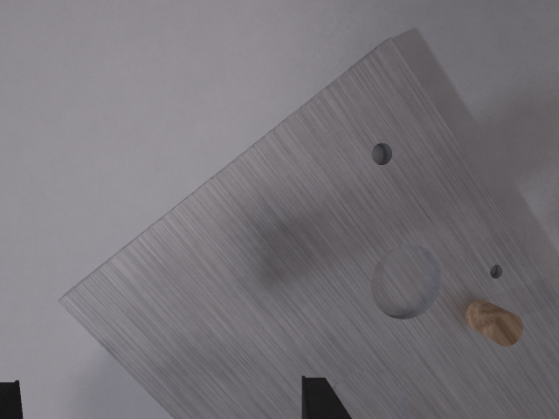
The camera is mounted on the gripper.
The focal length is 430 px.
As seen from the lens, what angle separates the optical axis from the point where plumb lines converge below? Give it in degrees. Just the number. 13
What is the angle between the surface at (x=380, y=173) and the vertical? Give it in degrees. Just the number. 90
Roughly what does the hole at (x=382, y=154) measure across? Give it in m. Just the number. 0.009
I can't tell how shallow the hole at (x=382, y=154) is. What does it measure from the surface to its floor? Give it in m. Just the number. 0.008
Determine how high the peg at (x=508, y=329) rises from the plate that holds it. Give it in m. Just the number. 0.017
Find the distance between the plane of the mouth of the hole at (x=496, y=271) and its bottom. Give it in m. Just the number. 0.004
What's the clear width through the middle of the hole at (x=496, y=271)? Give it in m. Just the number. 0.006
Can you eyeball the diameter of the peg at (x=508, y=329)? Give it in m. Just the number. 0.013
